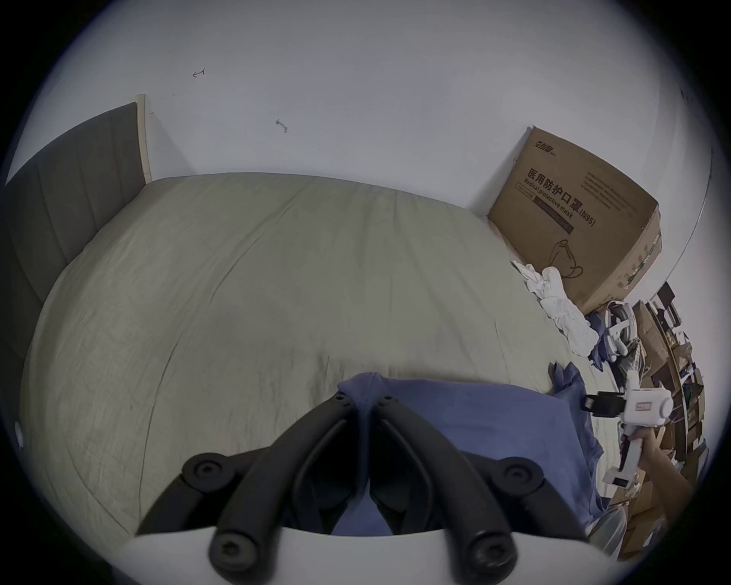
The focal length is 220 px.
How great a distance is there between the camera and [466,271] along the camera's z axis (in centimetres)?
47.4

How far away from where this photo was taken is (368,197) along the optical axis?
627mm

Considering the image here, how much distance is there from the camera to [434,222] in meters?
0.617

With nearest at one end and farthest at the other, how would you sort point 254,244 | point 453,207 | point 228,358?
1. point 228,358
2. point 254,244
3. point 453,207

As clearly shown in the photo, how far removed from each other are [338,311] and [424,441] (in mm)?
259

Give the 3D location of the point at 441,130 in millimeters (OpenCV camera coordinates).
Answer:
(270, -584, 600)

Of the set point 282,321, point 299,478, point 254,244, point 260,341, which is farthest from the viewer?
point 254,244

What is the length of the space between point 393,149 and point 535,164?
22.72 inches

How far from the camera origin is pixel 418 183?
76.3 cm

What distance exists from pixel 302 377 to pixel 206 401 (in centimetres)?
12.0

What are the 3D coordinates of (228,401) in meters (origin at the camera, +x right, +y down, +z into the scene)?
(-0.153, 0.120, 0.191)

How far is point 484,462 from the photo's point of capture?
0.052m

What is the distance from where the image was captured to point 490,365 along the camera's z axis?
309mm

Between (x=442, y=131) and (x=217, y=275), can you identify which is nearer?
(x=217, y=275)

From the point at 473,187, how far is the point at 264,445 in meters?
1.036

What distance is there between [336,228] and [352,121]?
17.16 inches

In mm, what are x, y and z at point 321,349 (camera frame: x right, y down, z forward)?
(-57, 72, 267)

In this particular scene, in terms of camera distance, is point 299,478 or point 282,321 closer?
point 299,478

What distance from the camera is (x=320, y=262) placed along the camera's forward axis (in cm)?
37.2

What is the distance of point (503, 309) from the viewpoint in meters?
0.416

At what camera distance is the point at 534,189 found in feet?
1.997

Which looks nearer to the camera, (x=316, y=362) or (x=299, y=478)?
(x=299, y=478)

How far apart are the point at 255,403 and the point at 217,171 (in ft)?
2.691
